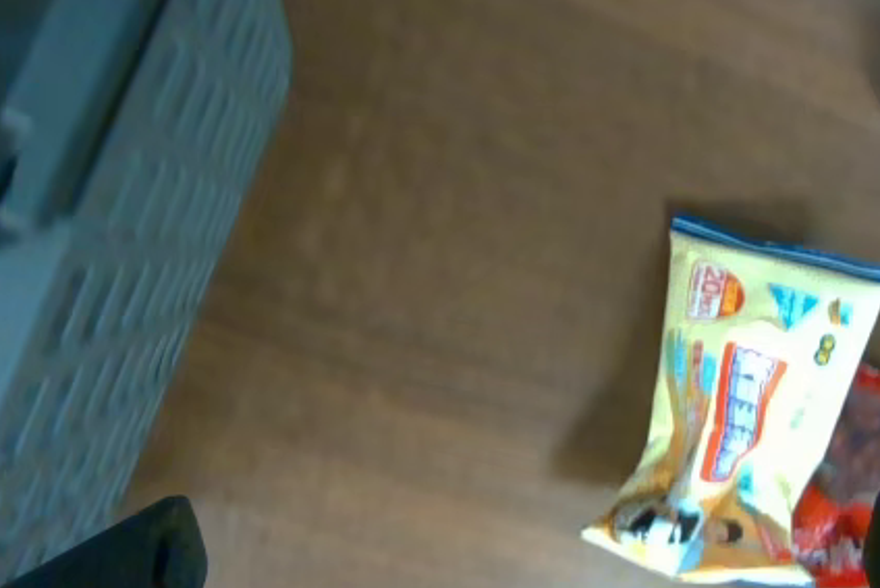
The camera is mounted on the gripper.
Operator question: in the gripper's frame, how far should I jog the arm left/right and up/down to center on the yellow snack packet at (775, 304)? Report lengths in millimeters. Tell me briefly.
Shift 144 millimeters right and 116 millimeters down.
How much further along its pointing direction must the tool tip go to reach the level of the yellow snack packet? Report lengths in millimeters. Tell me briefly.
Something like 299 millimeters.
